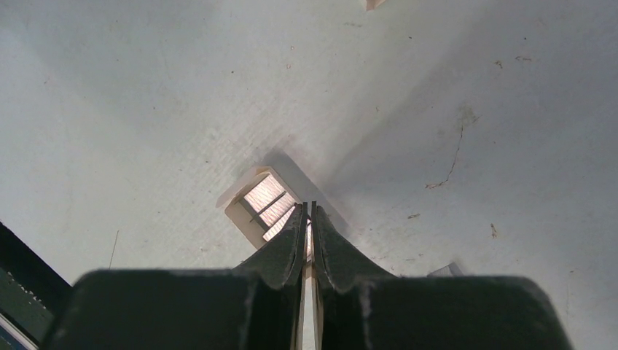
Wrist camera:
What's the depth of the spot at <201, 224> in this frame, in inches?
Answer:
~7 in
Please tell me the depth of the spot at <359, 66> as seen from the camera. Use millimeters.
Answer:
~140 mm
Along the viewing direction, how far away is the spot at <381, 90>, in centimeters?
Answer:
~14 cm
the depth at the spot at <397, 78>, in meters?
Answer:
~0.14 m
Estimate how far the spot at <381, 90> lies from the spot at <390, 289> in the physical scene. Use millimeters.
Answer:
~121 mm
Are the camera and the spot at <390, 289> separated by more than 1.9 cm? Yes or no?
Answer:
Yes
